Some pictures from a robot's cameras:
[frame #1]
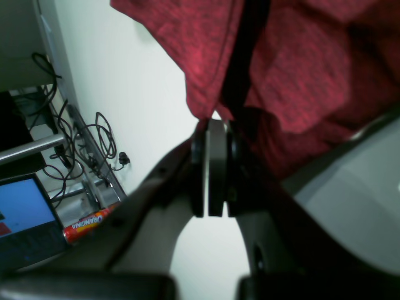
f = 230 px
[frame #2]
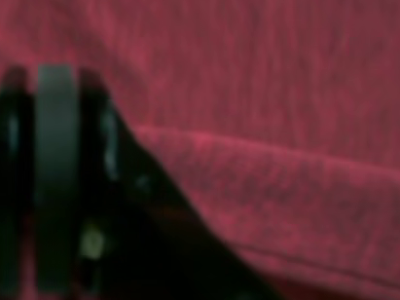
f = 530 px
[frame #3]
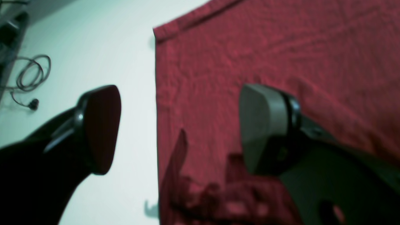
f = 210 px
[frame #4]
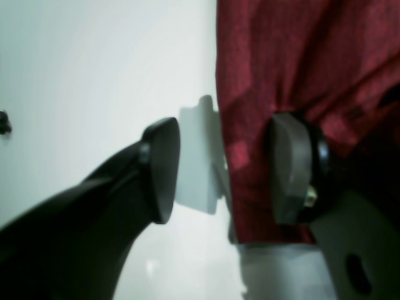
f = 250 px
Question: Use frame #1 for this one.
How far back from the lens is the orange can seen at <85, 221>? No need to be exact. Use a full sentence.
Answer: In camera coordinates, the orange can seen at <85, 221> has a depth of 74 cm.

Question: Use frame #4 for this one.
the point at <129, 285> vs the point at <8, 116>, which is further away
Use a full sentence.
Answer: Ranking the point at <129, 285> and the point at <8, 116> by depth, the farther comes out as the point at <8, 116>.

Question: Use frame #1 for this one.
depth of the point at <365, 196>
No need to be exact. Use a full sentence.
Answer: By my estimate, the point at <365, 196> is 9 cm from the camera.

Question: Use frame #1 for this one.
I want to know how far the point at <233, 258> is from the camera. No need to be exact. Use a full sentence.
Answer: The photo places the point at <233, 258> at a depth of 22 cm.

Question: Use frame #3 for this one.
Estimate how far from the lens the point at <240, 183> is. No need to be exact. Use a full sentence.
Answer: The distance from the camera to the point at <240, 183> is 21 cm.

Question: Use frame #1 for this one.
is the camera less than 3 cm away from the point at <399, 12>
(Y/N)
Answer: N

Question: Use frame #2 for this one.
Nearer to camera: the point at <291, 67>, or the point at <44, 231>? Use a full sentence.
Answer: From the camera's viewpoint, the closer of the point at <291, 67> and the point at <44, 231> is the point at <44, 231>.

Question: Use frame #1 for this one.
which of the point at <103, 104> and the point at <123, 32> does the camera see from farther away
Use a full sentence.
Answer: For the point at <103, 104> versus the point at <123, 32>, the deeper object is the point at <103, 104>.

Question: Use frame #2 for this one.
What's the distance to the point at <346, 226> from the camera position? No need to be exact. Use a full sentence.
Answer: In camera coordinates, the point at <346, 226> has a depth of 18 cm.

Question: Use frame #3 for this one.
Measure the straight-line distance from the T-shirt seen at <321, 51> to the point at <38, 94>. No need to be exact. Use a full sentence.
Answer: A string stretched from the T-shirt seen at <321, 51> to the point at <38, 94> would measure 50 cm.

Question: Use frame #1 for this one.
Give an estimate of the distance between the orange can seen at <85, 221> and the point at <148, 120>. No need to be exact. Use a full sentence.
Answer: The distance separating the orange can seen at <85, 221> and the point at <148, 120> is roughly 62 cm.

